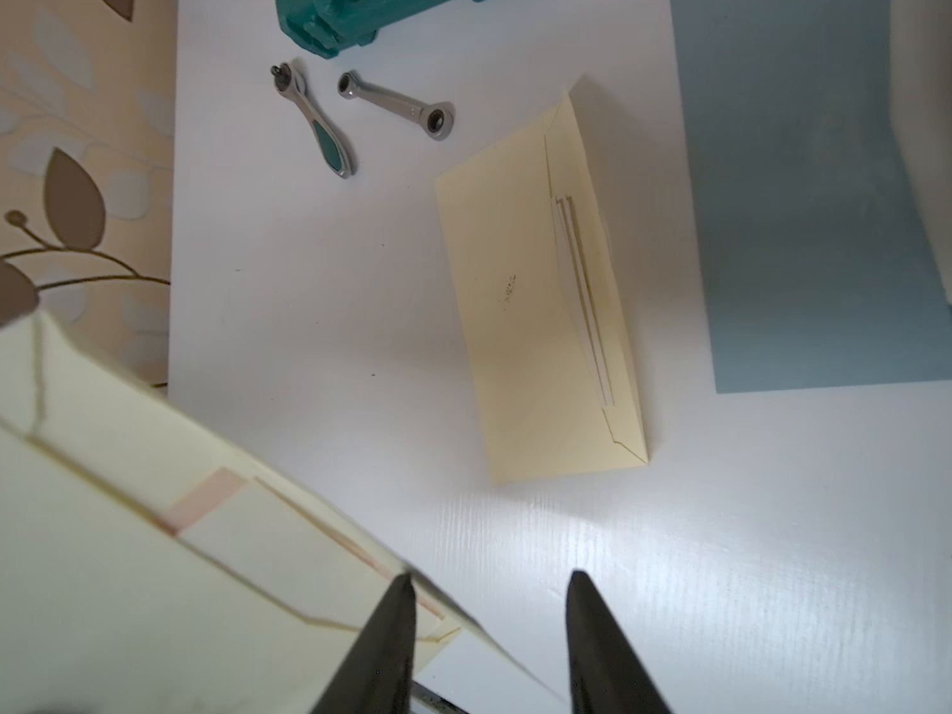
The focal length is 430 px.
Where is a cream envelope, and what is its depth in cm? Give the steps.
Location: (545, 334)
Edges: (507, 137), (571, 473)
Apparent span = √((571 − 507)² + (473 − 137)²) = 342 px
Physical span ≈ 21.7 cm
Depth = focal length × physical span / apparent span = 430 × 21.7 / 342 = 27.3 cm
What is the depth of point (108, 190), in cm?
56.3
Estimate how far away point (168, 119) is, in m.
0.615
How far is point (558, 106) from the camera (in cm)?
27.9
